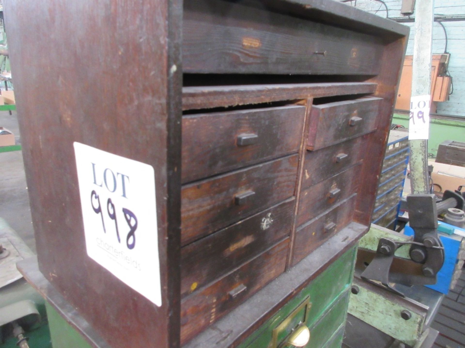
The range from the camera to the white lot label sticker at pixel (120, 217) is 24 in.
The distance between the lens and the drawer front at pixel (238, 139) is 26 in.
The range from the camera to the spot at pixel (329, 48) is 32 in.
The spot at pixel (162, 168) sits 21 in from the camera.
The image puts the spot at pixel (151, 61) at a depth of 20 in.
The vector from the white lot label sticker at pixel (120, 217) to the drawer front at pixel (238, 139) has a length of 8 in.
